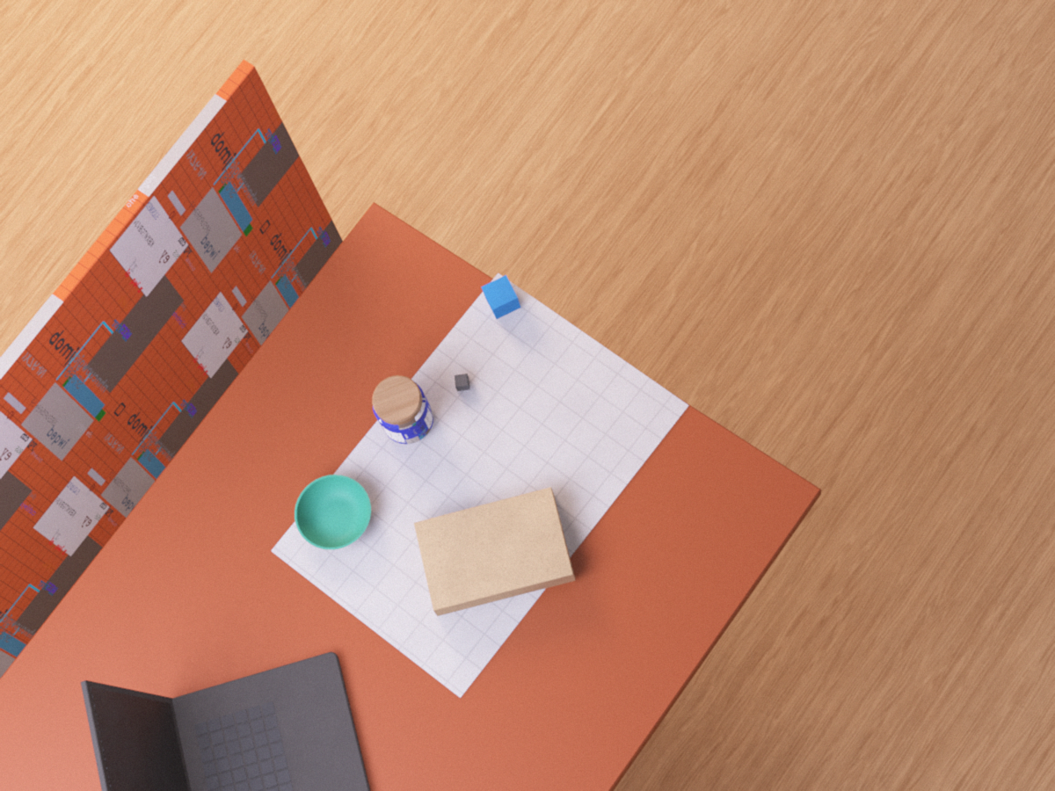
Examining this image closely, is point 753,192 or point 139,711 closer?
point 139,711

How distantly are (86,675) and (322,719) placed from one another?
13.49 inches

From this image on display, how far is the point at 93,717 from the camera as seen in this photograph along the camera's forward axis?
2.548 m

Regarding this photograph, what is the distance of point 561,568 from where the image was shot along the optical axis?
272.8 cm

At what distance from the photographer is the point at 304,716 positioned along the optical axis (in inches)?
107.42

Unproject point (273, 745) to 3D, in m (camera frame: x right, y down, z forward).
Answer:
(-0.340, 0.470, 2.720)

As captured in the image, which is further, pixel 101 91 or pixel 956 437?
pixel 101 91

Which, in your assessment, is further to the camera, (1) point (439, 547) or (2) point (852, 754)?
(2) point (852, 754)

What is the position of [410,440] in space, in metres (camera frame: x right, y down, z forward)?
(-0.164, 0.063, 2.829)

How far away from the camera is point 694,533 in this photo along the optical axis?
2761mm

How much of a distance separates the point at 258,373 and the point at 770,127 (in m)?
1.294

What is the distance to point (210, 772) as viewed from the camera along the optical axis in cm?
271.8

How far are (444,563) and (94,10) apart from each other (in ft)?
5.849

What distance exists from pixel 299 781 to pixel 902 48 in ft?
6.205

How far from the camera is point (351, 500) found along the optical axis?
282.6 centimetres

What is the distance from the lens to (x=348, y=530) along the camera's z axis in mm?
2813

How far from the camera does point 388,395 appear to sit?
9.090 feet

